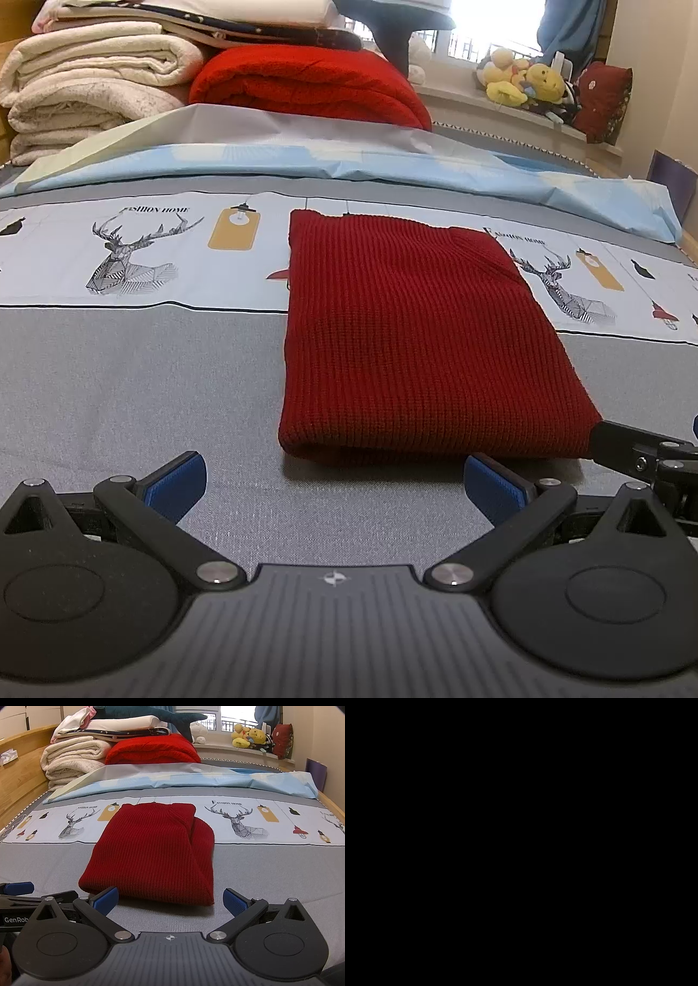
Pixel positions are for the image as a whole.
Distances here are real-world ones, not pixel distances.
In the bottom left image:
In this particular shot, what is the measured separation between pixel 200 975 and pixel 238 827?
1.635 feet

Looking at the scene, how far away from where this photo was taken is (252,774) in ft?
2.669

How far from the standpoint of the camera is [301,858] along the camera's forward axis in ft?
1.164

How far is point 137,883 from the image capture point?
264mm

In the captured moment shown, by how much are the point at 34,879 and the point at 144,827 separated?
385mm

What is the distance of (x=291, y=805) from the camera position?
1.974 ft

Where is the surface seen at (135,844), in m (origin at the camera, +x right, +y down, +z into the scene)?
(-0.069, -0.013, 0.310)

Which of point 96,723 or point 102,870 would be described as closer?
point 102,870

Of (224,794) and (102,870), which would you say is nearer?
(102,870)

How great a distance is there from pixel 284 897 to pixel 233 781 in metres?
0.666

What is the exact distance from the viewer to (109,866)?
0.944 feet

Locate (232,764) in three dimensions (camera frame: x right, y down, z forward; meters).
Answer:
(0.512, -0.723, 1.132)

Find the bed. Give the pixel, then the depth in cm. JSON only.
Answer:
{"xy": [269, 865], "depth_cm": 35.3}

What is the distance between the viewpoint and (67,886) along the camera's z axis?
0.340 m

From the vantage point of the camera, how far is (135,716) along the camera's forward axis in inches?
31.70

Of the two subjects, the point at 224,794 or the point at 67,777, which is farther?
the point at 67,777

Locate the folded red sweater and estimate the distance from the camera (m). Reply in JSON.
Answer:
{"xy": [150, 854], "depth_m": 0.293}

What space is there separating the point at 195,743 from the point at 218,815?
1.082 m

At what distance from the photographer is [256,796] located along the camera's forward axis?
66.3 cm
